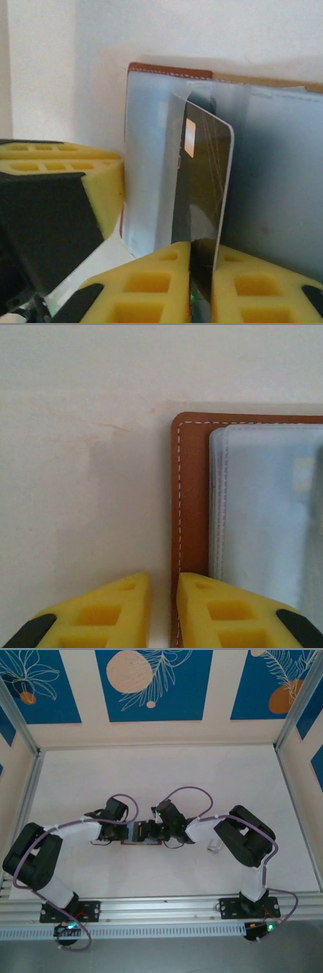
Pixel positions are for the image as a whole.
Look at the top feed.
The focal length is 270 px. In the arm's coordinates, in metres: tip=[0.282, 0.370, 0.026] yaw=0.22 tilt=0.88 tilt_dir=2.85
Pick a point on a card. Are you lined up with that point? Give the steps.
Card: pixel (203, 175)
Where the gripper would land if lowered straight down: (228, 245)
Error right in the image ≈ 0.006 m (measured parallel to the ground, though from here the point appears left of the landing spot)
Error up in the image ≈ 0.030 m
Image right, in the arm's axes = (cos(yaw), sin(yaw)) = (cos(0.22), sin(0.22)) = (0.976, 0.218)
Image up, in the arm's axes = (-sin(yaw), cos(yaw)) = (-0.218, 0.976)
Move = error right × image right + error up × image up = 0.006 × (0.976, 0.218) + 0.030 × (-0.218, 0.976) = (-0.001, 0.031) m
Target = tip + move = (0.282, 0.370) + (-0.001, 0.031) = (0.281, 0.401) m
Length of the move = √((-0.001)² + 0.031²) = 0.031 m
Lined up (within 0.02 m)? 0.031 ≥ 0.02, so no
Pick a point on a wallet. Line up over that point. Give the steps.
Wallet: pixel (169, 69)
Where the gripper would land if lowered straight down: (228, 245)
Error right in the image ≈ -0.035 m
Error up in the image ≈ 0.074 m
Image right, in the arm's axes = (cos(yaw), sin(yaw)) = (cos(0.22), sin(0.22)) = (0.976, 0.218)
Image up, in the arm's axes = (-sin(yaw), cos(yaw)) = (-0.218, 0.976)
Move = error right × image right + error up × image up = -0.035 × (0.976, 0.218) + 0.074 × (-0.218, 0.976) = (-0.050, 0.065) m
Target = tip + move = (0.282, 0.370) + (-0.050, 0.065) = (0.232, 0.435) m
Length of the move = √((-0.050)² + 0.065²) = 0.082 m
Lined up to begin with (within 0.02 m)? 0.082 ≥ 0.02, so no
